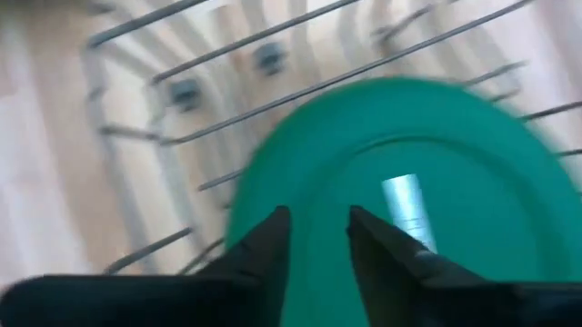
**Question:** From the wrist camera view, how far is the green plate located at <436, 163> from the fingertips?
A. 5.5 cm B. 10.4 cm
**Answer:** B. 10.4 cm

